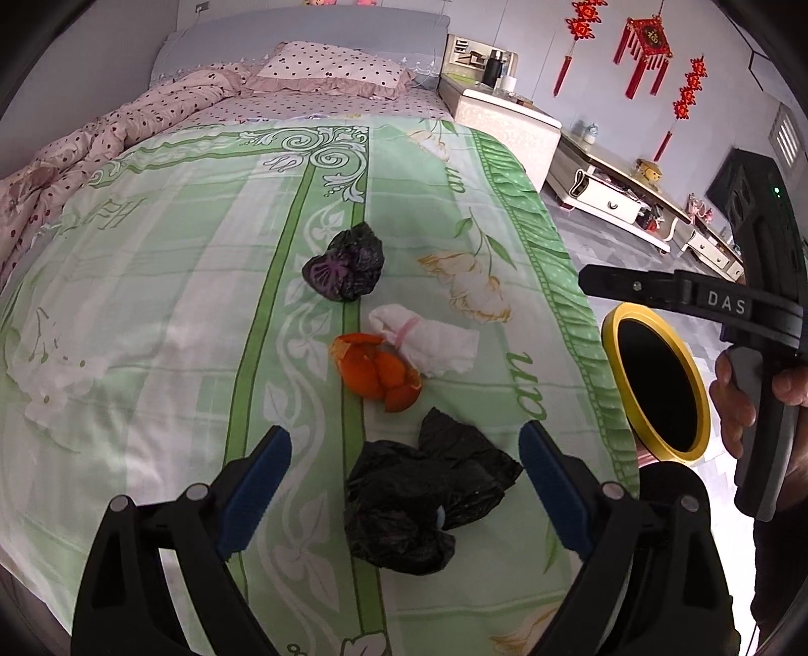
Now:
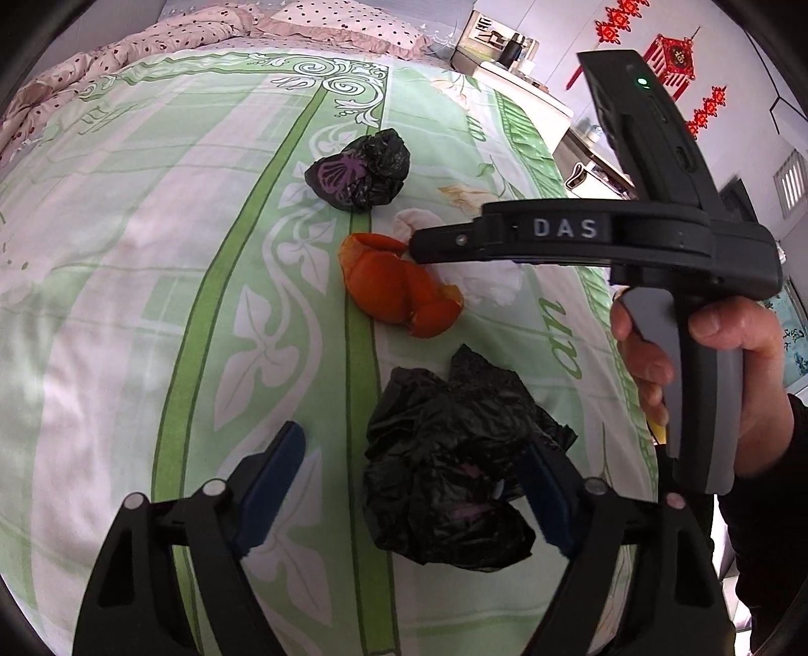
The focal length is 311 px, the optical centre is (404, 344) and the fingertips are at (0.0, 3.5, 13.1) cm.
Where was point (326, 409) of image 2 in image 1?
[330, 467]
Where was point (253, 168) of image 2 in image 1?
[259, 267]
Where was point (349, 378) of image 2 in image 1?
[344, 445]
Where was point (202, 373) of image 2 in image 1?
[245, 447]
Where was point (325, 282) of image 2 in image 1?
[325, 371]
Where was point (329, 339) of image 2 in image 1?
[330, 417]
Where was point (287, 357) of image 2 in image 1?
[301, 433]
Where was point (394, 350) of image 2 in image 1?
[379, 420]
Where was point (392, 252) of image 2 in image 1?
[368, 346]
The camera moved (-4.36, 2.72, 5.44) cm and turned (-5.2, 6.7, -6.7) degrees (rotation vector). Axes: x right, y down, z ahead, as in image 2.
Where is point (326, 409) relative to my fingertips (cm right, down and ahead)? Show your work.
Same point in image 1: (330, 467)
Lens distortion: too large to triangulate
Depth by eye ≈ 13.1 cm
Right of the camera ≈ -3.4 cm
Down from the camera ≈ 2.9 cm
Offset = (right, down, depth) − fingertips = (-3.4, 2.9, 13.1) − (0.0, 3.5, 13.1) = (-3.4, -0.6, 0.0) cm
Is that point where the fingertips would close? maybe
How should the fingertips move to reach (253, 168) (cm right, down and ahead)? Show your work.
Same point in image 1: (259, 267)
Lens distortion: too large to triangulate
Depth by eye ≈ 21.8 cm
Right of the camera ≈ -13.3 cm
Down from the camera ≈ -15.5 cm
Offset = (right, down, depth) − fingertips = (-13.3, -15.5, 21.8) − (0.0, 3.5, 13.1) = (-13.3, -19.0, 8.7) cm
Is that point where the fingertips would close? no
